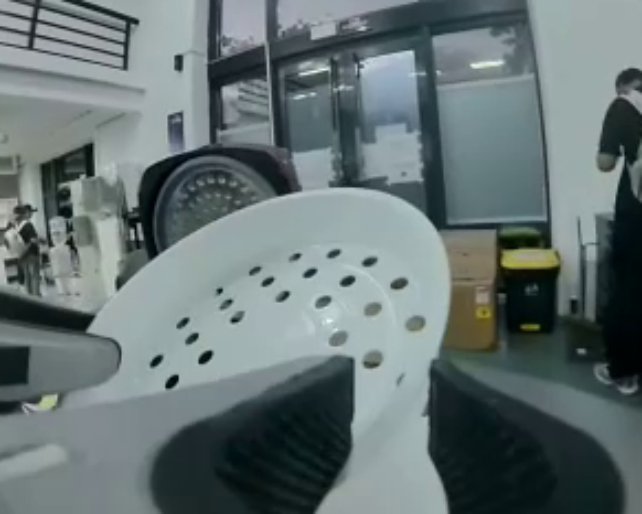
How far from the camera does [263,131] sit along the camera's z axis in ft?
11.125

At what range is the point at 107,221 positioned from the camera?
12.622 ft

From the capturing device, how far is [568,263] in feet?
6.805

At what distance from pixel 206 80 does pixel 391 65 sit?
2.194 m

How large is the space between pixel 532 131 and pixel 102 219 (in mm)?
4760

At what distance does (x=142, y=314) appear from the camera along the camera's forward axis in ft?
0.622

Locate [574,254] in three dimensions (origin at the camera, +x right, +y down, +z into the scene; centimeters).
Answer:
(185.7, 4.6, 203.2)

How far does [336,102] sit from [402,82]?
66.4cm

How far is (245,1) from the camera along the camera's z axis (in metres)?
3.157

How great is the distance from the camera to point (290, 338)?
0.556ft

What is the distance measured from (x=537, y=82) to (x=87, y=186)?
5.027m

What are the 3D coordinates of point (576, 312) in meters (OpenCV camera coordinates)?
(1.896, 0.495, 2.077)

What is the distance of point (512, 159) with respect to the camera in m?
2.324

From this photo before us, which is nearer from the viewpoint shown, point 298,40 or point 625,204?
point 625,204

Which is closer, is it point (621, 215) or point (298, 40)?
point (621, 215)

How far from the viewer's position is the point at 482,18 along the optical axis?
209.9cm

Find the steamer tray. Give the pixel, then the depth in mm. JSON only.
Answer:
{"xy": [274, 287], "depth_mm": 194}

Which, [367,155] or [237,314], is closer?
[237,314]
